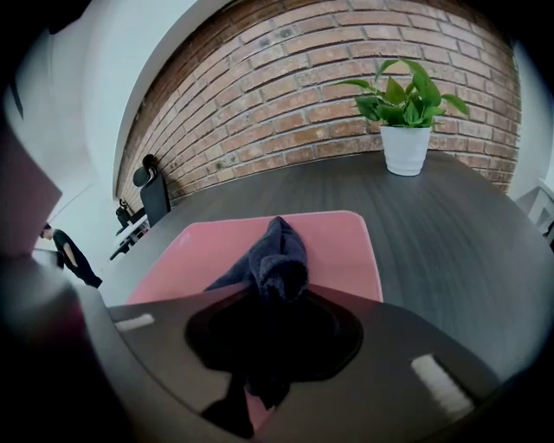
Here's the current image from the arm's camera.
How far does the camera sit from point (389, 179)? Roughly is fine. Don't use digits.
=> Two hundred three millimetres.
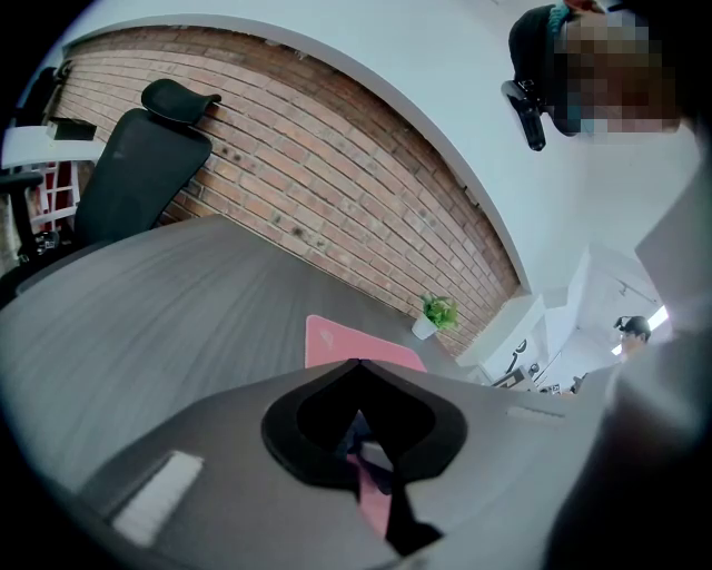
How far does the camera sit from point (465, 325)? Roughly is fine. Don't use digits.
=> One thousand seventy-one millimetres.
